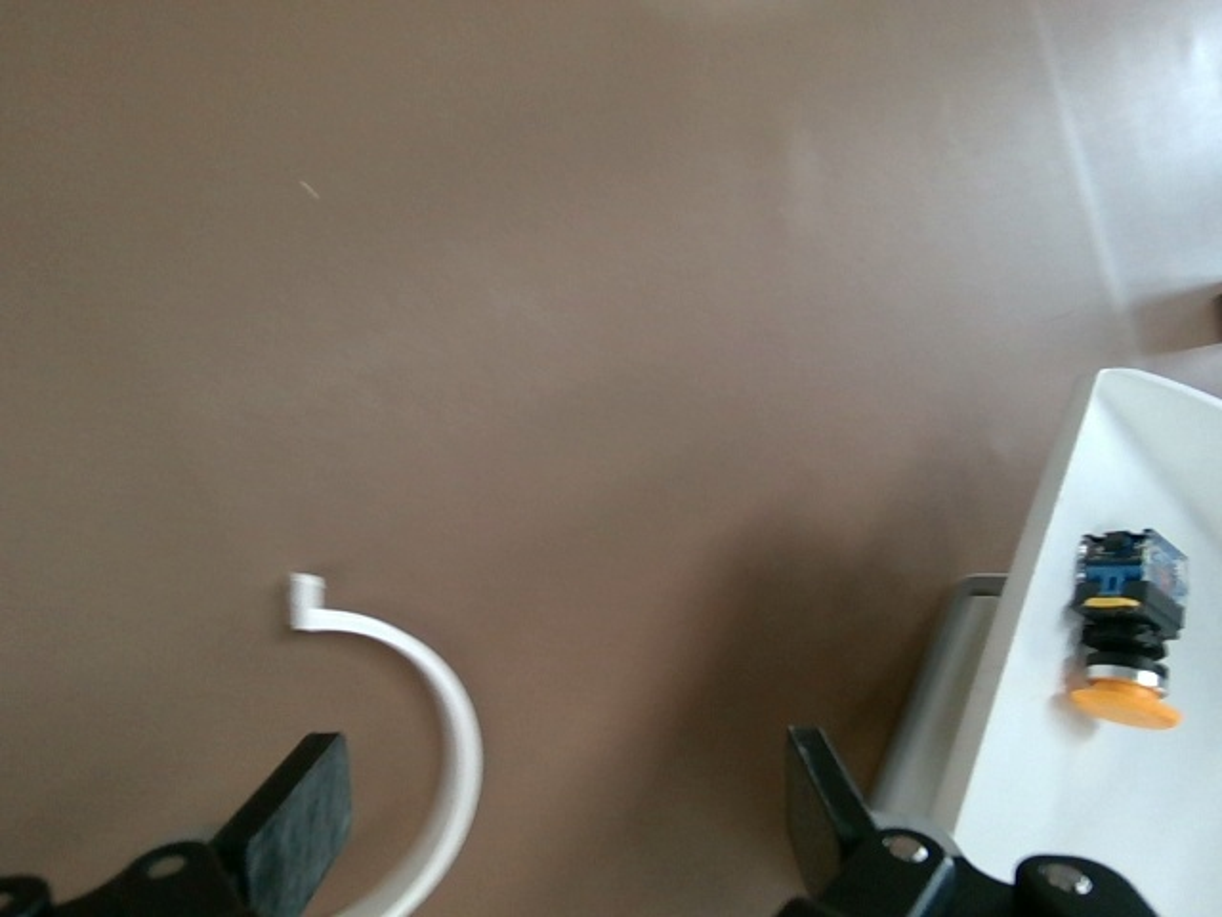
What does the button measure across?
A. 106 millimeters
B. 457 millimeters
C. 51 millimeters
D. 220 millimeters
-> C
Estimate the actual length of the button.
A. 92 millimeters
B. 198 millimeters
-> A
